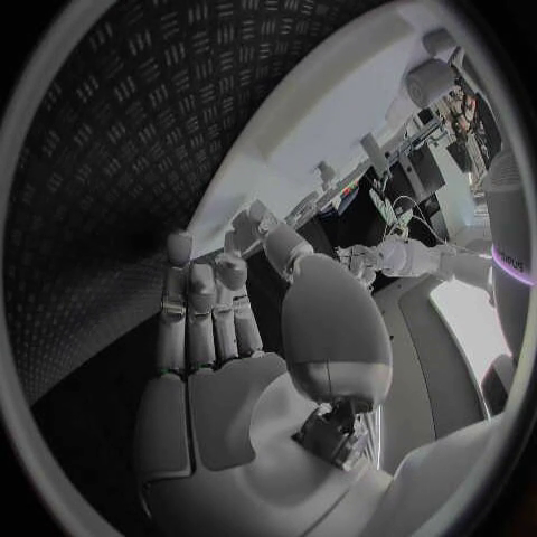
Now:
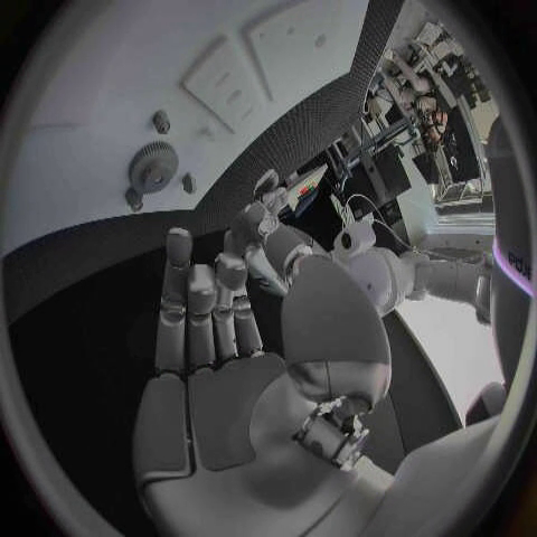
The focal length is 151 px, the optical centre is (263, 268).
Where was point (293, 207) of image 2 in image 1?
[336, 206]
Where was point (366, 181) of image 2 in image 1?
[404, 180]
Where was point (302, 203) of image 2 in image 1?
[344, 201]
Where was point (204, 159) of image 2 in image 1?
[319, 194]
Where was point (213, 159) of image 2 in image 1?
[322, 193]
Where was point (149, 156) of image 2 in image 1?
[312, 200]
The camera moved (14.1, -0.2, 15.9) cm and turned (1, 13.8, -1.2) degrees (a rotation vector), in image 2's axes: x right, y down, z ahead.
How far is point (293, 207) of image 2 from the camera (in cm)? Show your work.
In image 1: (336, 206)
Lens distortion: too large to triangulate
Depth ≈ 167.2 cm
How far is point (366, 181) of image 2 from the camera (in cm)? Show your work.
In image 1: (404, 180)
Lens distortion: too large to triangulate
Depth ≈ 87.0 cm
